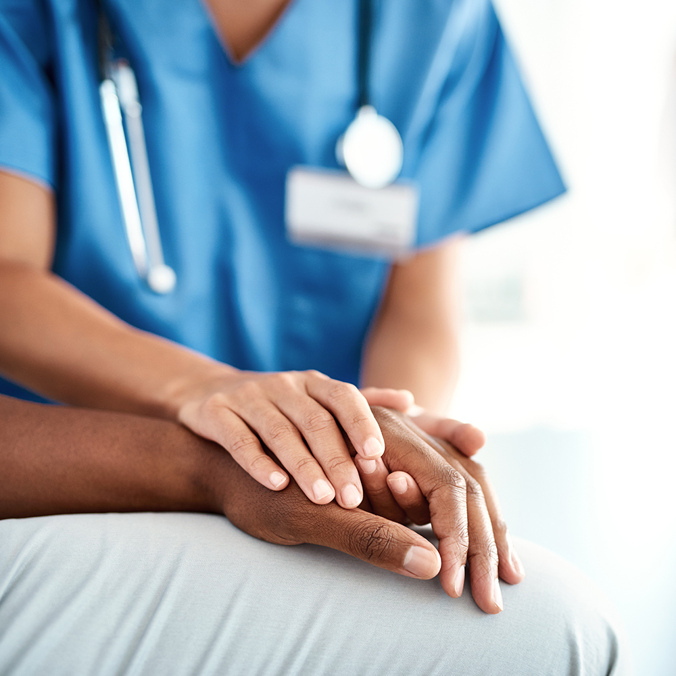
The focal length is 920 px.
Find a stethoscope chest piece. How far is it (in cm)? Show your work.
Pixel: (371, 149)
Opposite edges: (362, 105), (378, 187)
Span in pixels = sqrt((378 - 362)^2 + (187 - 105)^2) = 84 px
Actual span ≈ 4.8 cm
Depth = focal length * actual span / span in pixels = 920 * 4.8 / 84 = 52.6 cm
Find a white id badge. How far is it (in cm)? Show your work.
Pixel: (349, 213)
Opposite edges: (286, 200), (414, 227)
Span in pixels = sqrt((414 - 286)^2 + (227 - 200)^2) = 131 px
Actual span ≈ 7.7 cm
Depth = focal length * actual span / span in pixels = 920 * 7.7 / 131 = 54.1 cm
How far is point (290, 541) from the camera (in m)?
0.34
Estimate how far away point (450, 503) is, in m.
0.34
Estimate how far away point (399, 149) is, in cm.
52.9
